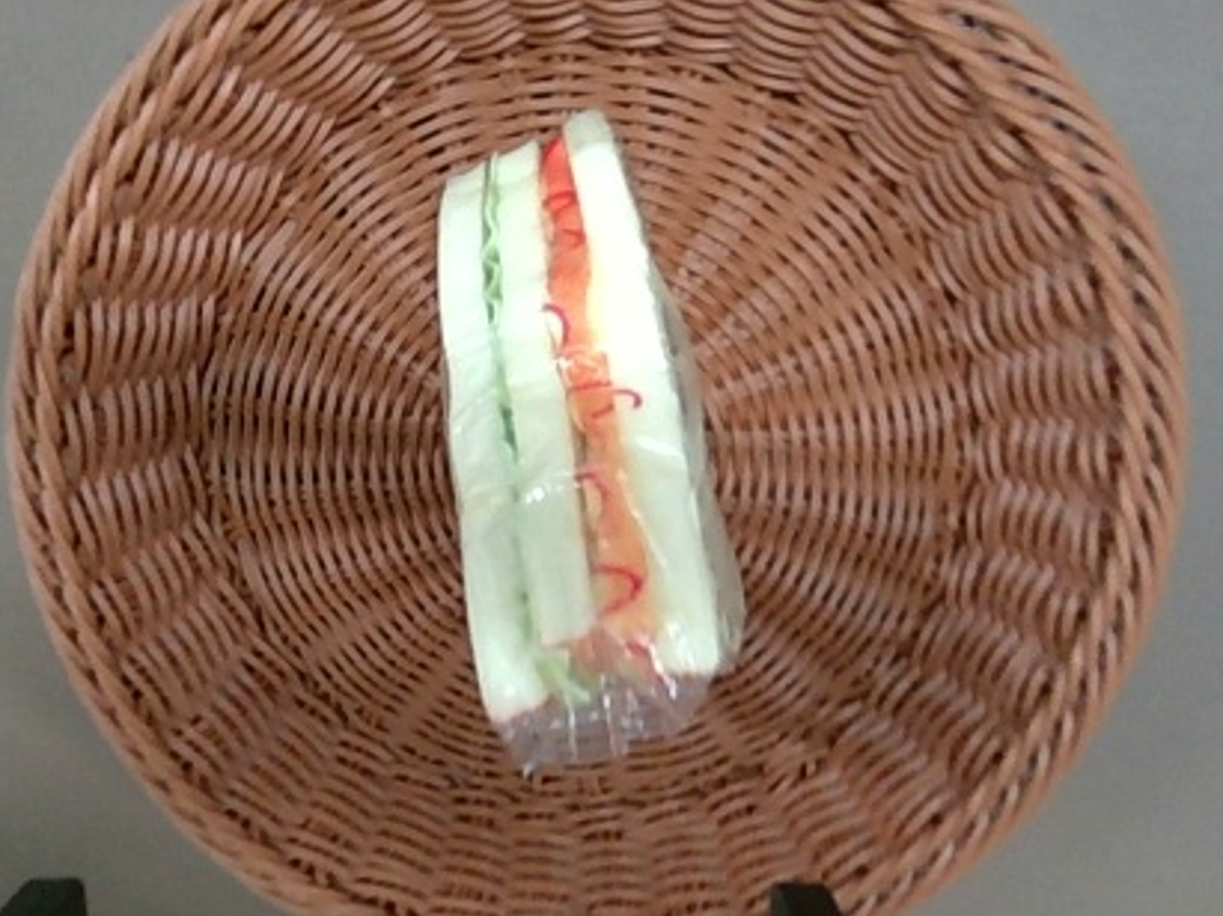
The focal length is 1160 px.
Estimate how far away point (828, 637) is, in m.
0.335
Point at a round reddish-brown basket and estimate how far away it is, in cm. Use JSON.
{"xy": [903, 224], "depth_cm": 30.8}
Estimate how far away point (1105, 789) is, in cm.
35.7
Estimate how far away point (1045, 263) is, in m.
0.278
